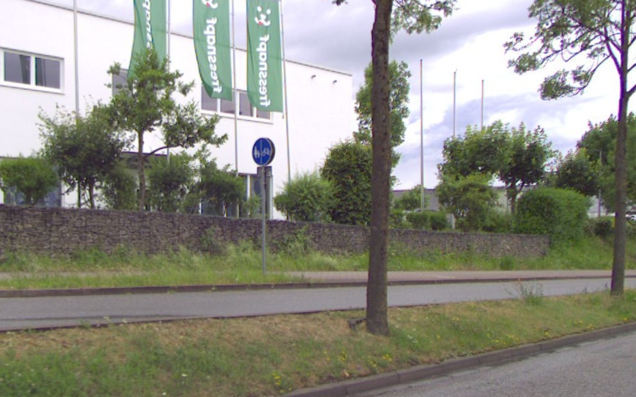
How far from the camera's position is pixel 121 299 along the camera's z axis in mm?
9875

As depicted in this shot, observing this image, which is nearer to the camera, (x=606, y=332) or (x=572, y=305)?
(x=606, y=332)

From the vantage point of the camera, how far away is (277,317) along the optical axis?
27.9 ft

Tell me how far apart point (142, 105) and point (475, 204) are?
18172 mm

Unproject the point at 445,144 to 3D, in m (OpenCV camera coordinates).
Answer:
(6.08, -2.48, 35.66)

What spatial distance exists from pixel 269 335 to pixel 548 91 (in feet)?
40.9

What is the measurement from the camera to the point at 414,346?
29.4 ft

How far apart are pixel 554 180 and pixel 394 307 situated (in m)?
37.7

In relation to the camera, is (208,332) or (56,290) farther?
(56,290)

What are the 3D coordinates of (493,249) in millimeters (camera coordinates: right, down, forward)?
(7385, 2171, 31505)

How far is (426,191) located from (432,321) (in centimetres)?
5688

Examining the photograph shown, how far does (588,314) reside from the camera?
13.7 m

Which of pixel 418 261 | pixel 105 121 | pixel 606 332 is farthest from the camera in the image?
pixel 418 261

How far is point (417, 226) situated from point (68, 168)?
14.5 m

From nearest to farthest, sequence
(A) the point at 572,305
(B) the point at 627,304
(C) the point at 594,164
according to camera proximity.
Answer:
(A) the point at 572,305 < (B) the point at 627,304 < (C) the point at 594,164

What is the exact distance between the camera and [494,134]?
34710 mm

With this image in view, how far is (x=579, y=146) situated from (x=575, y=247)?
865cm

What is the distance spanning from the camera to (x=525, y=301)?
13.6m

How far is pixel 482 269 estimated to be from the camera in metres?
25.9

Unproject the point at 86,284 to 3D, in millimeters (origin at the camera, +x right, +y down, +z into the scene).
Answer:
(-3852, 1367, 10806)

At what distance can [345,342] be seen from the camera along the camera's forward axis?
8278 mm

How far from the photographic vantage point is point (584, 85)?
18.2 m
